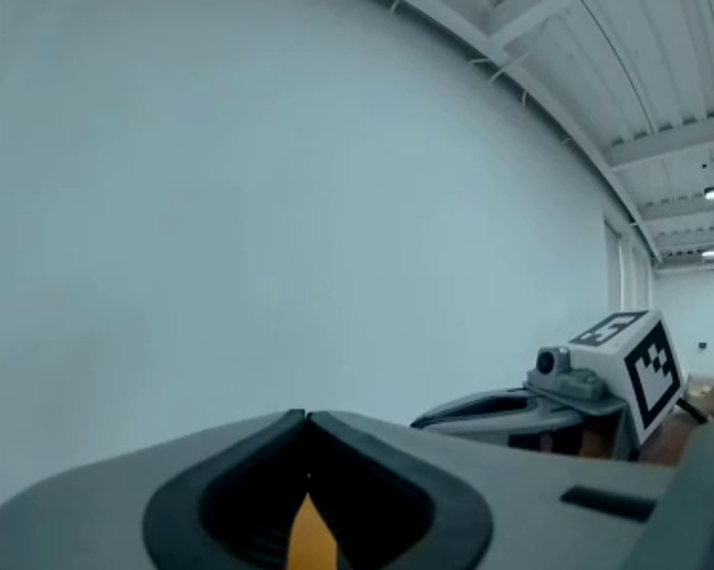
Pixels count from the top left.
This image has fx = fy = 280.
Operator: Checking: how far is the point at <517, 133> from my camera right now? Measure in metres. A rough figure will do.
Robot: Looks like 1.69 m.
Operator: What's the distance between the point at <243, 366> and the point at <262, 88>? Measure in metres. A rough figure will do.
Robot: 0.92 m or so.
Operator: So which is further, the point at <262, 88> or the point at <504, 243>?
Robot: The point at <504, 243> is the farther one.
Operator: Which is nearer to the camera, would you say: the point at <243, 366> or the point at <561, 319>?
Robot: That's the point at <243, 366>.
